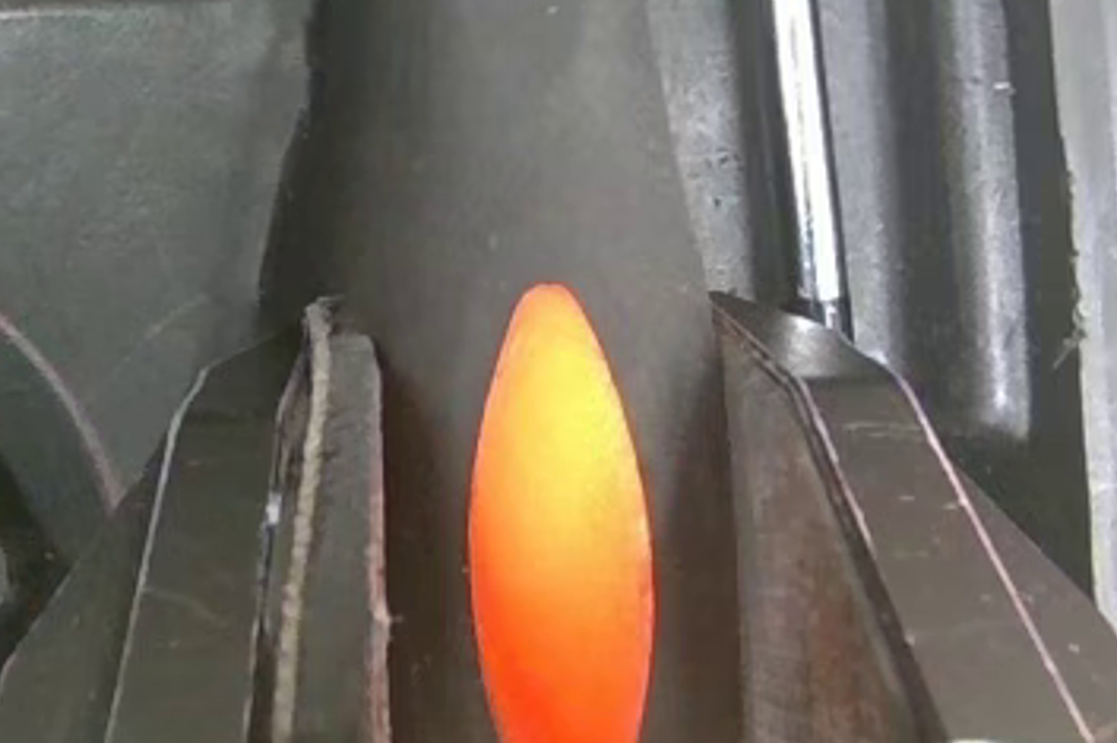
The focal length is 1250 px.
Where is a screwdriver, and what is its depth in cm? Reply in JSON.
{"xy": [520, 276], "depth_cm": 8.2}
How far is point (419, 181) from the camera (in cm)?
8.6
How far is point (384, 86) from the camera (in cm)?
9.1
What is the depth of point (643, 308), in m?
0.083
